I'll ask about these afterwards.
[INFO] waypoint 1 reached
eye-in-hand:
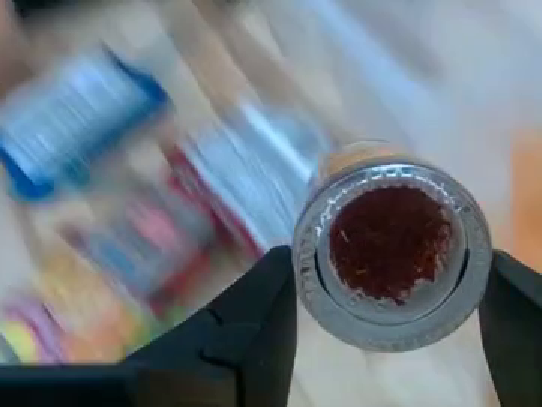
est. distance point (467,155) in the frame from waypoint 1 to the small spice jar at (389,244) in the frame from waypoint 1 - 32 centimetres
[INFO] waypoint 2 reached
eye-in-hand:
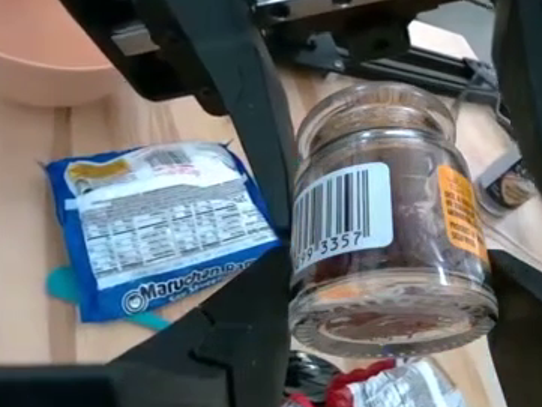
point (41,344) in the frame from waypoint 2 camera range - 30 centimetres
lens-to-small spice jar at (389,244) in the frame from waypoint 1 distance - 10 centimetres
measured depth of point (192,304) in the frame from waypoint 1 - 37 centimetres
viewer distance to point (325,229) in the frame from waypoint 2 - 9 centimetres
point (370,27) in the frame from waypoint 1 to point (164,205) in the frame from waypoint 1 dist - 29 centimetres
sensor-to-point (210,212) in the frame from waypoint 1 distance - 35 centimetres
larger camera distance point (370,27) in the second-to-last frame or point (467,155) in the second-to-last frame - Point (370,27) in the second-to-last frame
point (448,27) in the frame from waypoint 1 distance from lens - 47 centimetres
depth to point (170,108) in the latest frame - 44 centimetres
